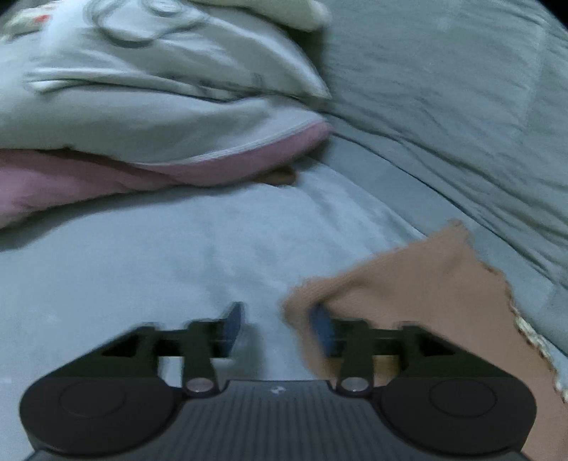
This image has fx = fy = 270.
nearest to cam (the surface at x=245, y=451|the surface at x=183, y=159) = surface at x=245, y=451
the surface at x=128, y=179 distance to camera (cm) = 23.4
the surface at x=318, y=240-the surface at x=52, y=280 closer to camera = surface at x=52, y=280
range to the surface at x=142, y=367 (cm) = 6.2
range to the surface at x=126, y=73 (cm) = 17.3
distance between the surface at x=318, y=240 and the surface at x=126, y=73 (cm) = 24.4
